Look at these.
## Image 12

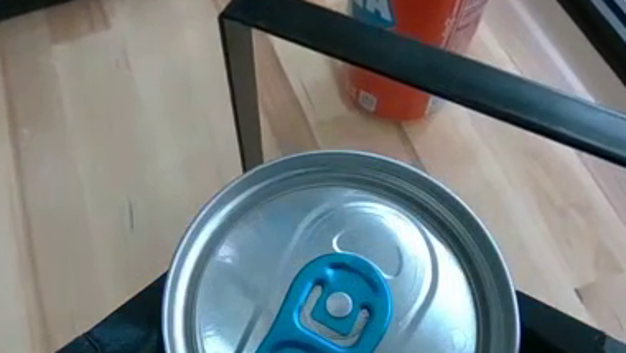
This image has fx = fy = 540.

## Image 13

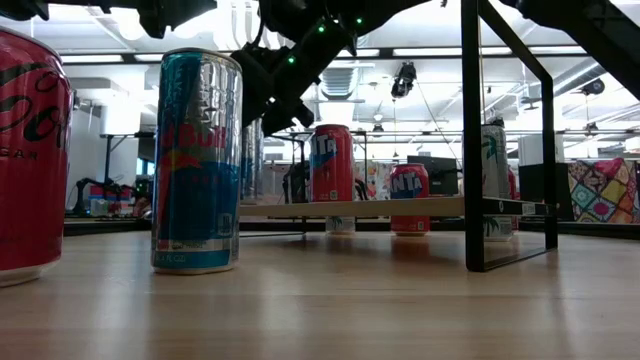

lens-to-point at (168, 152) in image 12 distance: 305 mm
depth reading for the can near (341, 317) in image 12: 78 mm
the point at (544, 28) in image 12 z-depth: 352 mm
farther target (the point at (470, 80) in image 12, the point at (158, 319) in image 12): The point at (470, 80) in image 12
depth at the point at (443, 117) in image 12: 318 mm
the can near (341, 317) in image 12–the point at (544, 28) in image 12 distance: 328 mm
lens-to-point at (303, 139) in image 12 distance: 310 mm
